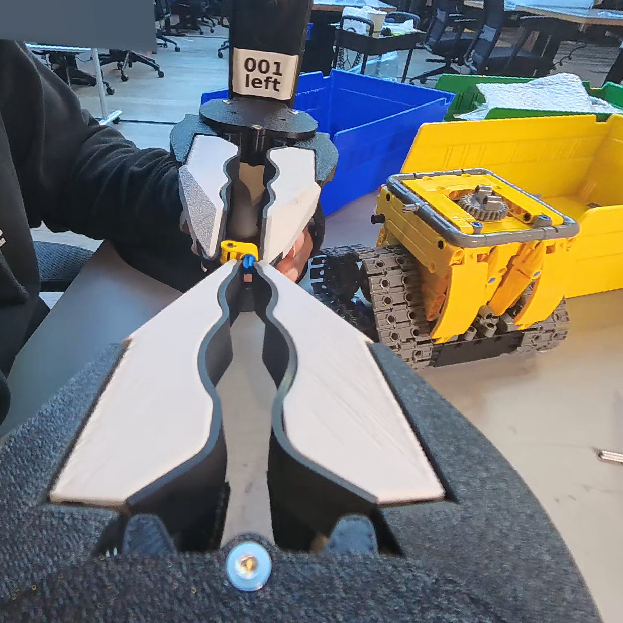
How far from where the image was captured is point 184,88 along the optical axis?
11.988 feet

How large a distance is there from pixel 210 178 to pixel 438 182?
17.8cm

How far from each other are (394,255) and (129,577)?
26.1 cm

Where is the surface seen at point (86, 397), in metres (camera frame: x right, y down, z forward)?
(-0.045, 0.017, 0.075)

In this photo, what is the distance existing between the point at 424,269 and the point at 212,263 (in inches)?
6.83

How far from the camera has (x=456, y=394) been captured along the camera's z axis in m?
0.305

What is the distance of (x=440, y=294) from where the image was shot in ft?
0.913

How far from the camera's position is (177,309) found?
0.337 ft

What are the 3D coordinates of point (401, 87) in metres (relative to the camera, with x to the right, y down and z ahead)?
(0.129, -0.332, 0.619)

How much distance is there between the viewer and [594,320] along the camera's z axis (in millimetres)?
395

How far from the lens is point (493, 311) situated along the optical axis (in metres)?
0.301

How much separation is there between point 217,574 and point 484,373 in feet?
1.009

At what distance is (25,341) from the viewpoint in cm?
28.0

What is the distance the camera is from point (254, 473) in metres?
0.235

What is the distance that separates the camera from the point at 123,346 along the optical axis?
8.9 centimetres

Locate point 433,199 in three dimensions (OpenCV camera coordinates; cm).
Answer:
(7.6, -7.3, 27.3)
